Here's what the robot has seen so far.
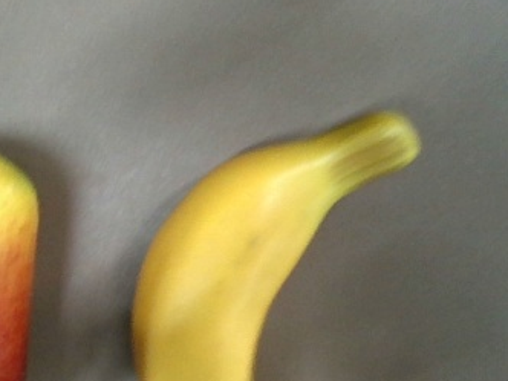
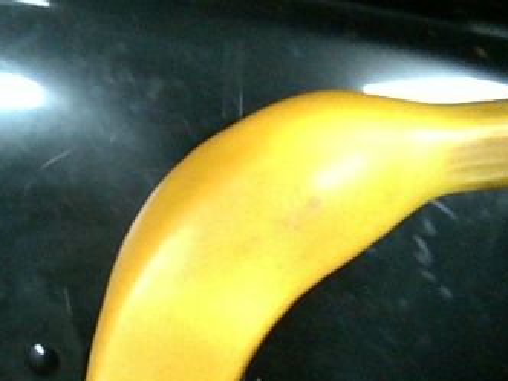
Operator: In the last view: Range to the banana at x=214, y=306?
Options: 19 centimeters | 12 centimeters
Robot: 12 centimeters
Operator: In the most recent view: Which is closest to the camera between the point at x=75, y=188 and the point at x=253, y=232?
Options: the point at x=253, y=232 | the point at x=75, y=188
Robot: the point at x=253, y=232
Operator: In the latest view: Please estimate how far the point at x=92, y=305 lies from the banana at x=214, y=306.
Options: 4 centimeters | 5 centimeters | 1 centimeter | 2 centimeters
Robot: 5 centimeters
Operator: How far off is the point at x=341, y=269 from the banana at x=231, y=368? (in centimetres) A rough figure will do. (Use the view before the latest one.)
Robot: 5 centimeters
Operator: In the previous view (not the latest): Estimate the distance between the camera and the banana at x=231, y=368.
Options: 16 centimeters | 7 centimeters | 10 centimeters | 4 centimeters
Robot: 16 centimeters
